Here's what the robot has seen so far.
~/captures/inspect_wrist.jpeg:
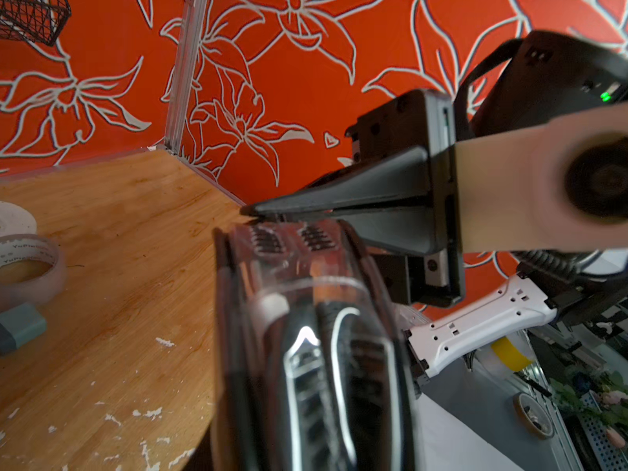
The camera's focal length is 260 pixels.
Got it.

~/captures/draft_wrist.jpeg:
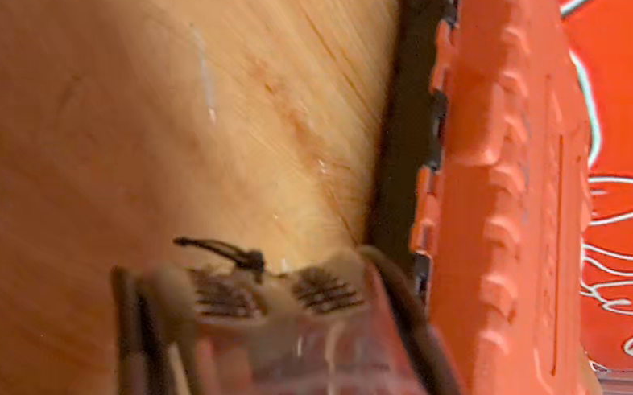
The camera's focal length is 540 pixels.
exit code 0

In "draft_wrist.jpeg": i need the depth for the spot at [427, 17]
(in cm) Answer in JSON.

{"result_cm": 25}

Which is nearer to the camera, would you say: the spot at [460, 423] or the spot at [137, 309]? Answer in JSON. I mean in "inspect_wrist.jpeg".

{"result": "spot at [137, 309]"}

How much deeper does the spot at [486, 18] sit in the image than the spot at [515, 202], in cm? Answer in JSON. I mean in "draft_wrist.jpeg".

{"result_cm": 3}

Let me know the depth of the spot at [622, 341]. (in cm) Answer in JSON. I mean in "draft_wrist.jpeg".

{"result_cm": 71}

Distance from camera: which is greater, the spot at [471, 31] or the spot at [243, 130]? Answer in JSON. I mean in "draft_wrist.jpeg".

{"result": "spot at [471, 31]"}

